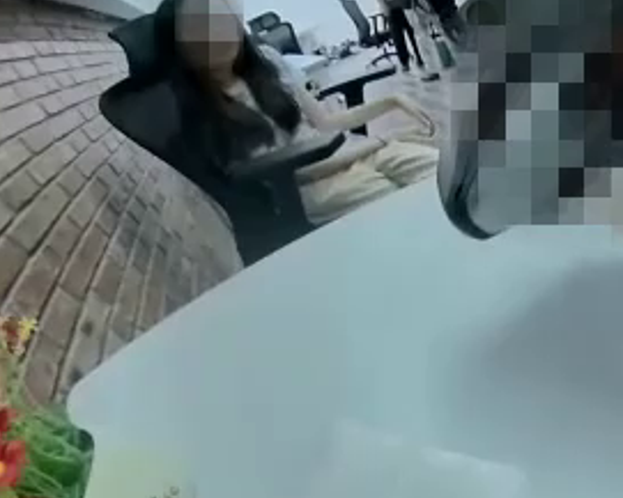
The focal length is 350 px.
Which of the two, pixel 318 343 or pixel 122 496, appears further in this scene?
pixel 318 343

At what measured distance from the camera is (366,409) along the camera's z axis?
0.655ft

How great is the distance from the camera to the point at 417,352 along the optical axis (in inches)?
8.53

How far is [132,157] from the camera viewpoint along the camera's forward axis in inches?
47.93

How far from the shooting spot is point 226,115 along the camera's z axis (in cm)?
87.9

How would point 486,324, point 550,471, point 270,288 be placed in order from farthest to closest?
point 270,288 → point 486,324 → point 550,471

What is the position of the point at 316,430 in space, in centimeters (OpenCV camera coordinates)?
(-0.2, 11.5, 20.5)

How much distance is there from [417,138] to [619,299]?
0.753 meters

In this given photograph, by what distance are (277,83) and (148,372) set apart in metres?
0.806

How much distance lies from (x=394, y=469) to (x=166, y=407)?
0.224m

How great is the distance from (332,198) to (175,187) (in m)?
0.879

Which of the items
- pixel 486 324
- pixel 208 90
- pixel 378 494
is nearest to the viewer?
pixel 378 494

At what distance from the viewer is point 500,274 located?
238 mm

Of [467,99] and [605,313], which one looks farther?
[605,313]

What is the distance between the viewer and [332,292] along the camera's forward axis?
305 millimetres

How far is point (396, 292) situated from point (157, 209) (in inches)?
42.63

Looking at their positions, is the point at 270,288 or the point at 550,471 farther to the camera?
the point at 270,288

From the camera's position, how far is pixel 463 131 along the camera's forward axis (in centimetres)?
13.9

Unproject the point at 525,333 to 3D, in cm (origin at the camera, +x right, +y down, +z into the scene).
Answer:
(13.5, 4.8, 18.9)

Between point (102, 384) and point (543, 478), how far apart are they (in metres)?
0.455

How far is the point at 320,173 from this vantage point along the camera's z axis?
0.915 m

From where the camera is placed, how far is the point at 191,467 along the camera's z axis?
0.229 meters

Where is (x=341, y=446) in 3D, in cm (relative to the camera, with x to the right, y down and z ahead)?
(1.3, 11.8, 18.8)
